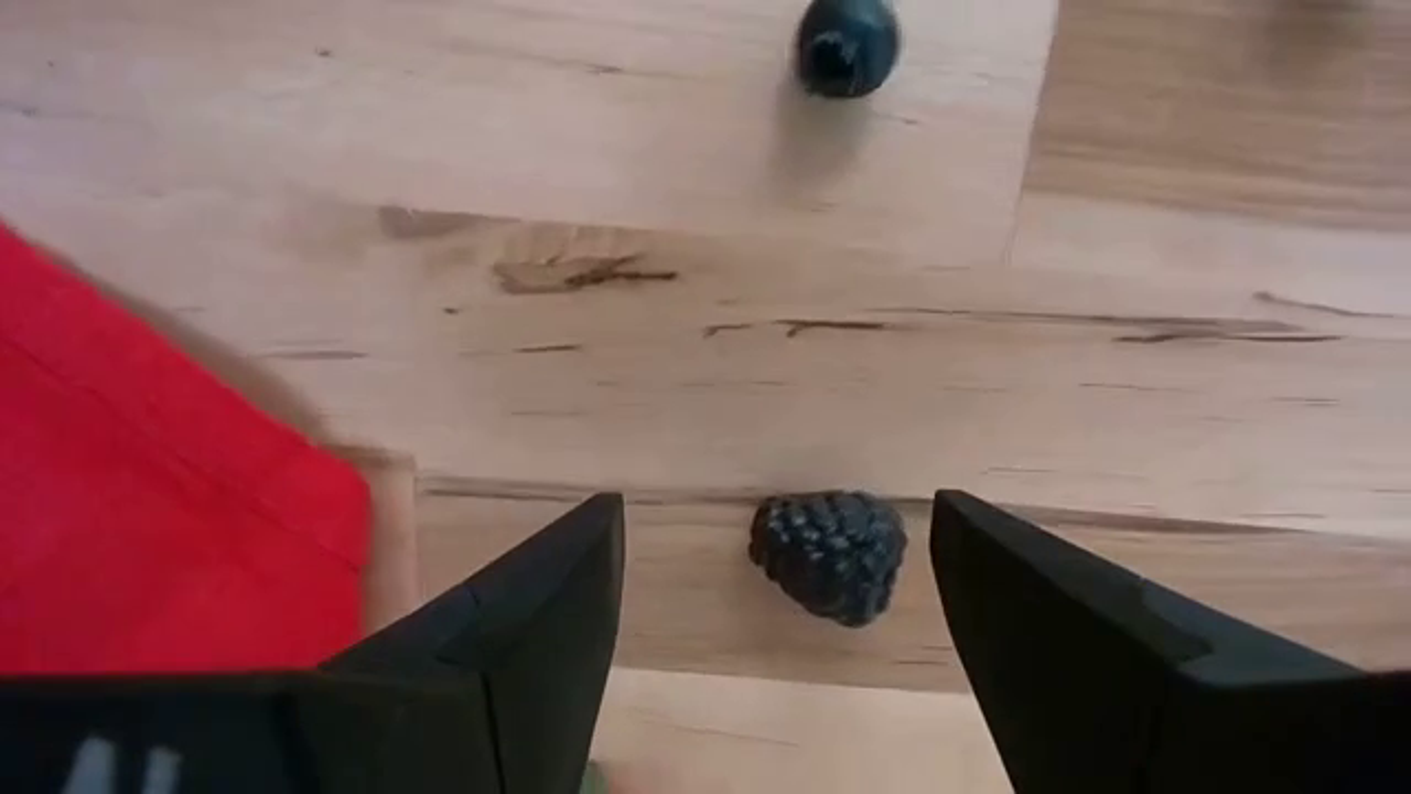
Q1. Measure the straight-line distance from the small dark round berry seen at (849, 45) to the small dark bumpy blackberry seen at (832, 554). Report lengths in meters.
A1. 0.078 m

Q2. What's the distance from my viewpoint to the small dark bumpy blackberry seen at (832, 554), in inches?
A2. 4.7 in

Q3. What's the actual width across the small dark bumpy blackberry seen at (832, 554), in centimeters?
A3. 2.6 cm

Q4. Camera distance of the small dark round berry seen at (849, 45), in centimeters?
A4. 10.0 cm

